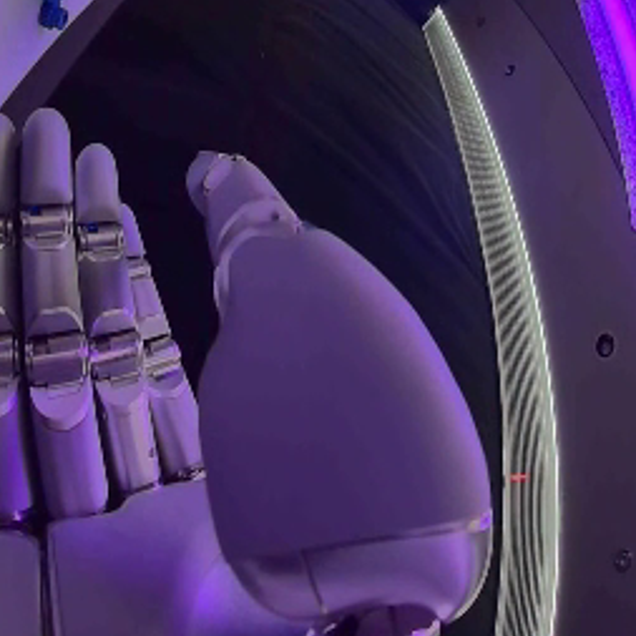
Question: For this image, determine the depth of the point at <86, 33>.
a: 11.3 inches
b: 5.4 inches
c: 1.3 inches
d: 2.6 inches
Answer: a: 11.3 inches

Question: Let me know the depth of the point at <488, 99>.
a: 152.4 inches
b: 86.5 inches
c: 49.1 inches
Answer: b: 86.5 inches

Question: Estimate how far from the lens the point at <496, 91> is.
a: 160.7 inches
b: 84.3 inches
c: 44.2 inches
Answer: b: 84.3 inches

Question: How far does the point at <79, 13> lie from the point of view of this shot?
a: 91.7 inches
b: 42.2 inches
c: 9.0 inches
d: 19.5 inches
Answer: c: 9.0 inches

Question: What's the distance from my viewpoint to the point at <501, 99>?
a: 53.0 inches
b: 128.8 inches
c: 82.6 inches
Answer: c: 82.6 inches

